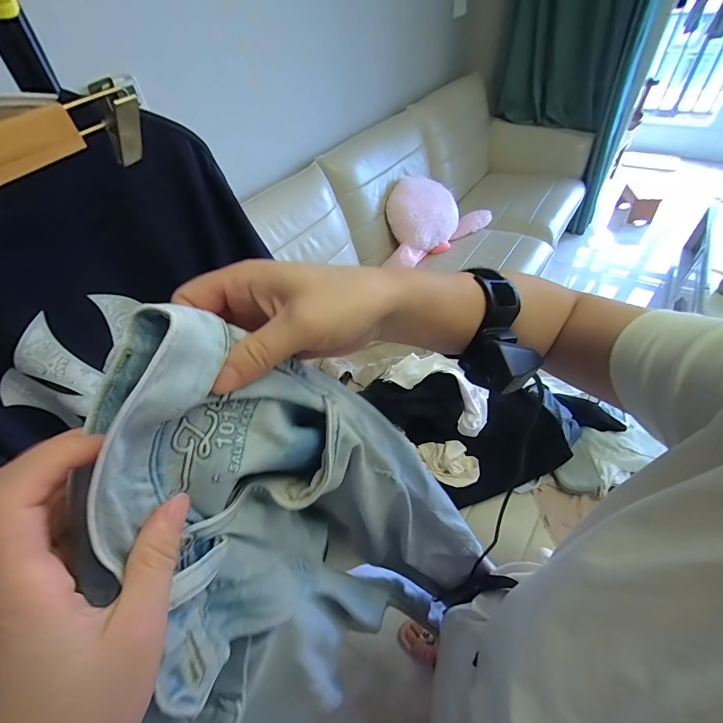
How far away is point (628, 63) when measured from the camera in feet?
5.944

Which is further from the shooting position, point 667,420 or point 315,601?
point 315,601

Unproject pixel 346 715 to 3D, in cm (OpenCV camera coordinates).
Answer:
(-4.4, 103.1, 109.1)

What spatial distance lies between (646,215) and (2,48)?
2815 millimetres

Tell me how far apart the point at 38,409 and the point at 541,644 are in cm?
53.1

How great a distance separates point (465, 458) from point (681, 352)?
862 mm

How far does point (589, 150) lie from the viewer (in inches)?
75.89

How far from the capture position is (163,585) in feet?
0.510

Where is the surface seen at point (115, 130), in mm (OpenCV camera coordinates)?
(-197, -185, 300)

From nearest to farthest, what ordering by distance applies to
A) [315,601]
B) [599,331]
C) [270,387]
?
1. [270,387]
2. [599,331]
3. [315,601]

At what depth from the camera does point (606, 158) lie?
2.119 metres

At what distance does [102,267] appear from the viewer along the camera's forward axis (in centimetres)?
40.5

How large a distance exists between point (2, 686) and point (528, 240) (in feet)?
6.416

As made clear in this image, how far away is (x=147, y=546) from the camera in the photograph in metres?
0.158

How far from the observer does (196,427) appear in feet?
0.618

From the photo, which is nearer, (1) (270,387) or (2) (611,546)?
(1) (270,387)

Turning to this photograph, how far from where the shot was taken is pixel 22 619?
12.0 cm

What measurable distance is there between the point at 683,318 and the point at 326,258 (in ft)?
4.270

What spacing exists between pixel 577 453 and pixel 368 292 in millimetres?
1031

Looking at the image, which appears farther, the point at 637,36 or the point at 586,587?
the point at 637,36

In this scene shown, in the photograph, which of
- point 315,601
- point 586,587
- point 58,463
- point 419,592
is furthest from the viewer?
point 419,592

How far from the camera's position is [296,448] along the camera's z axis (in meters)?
0.216

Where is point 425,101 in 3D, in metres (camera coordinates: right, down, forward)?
(0.316, -1.279, 1.845)
